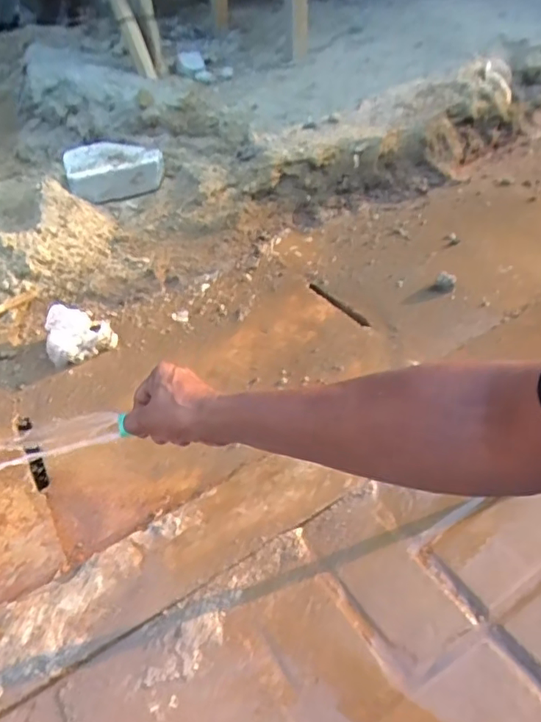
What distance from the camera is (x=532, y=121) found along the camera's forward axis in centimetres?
123.2

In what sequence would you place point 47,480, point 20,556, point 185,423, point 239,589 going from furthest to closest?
1. point 47,480
2. point 20,556
3. point 239,589
4. point 185,423

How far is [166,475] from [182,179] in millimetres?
748

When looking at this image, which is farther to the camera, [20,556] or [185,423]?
[20,556]

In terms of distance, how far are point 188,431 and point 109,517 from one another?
0.315 metres

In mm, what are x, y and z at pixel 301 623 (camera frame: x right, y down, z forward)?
(34, 289, 616)

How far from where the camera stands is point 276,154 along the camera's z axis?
125.3 centimetres

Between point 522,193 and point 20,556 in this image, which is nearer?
point 20,556

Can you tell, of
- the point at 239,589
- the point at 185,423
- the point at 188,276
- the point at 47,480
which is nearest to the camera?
the point at 185,423

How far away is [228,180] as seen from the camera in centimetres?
124.9

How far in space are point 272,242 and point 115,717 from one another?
917 millimetres

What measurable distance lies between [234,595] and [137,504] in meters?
0.198

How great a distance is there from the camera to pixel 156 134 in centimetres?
137.7

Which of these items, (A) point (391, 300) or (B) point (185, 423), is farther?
(A) point (391, 300)

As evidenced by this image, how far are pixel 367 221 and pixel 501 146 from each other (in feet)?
1.168

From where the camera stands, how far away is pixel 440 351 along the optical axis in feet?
3.012

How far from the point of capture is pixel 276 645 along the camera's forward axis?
599mm

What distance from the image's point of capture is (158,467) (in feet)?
2.635

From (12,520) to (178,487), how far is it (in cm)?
22.8

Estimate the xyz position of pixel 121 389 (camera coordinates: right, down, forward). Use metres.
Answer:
(-0.249, 0.047, 0.934)

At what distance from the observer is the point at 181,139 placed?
4.447ft

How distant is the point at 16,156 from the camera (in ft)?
4.731

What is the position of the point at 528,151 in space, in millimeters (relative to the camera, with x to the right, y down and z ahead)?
(571, -464, 1233)
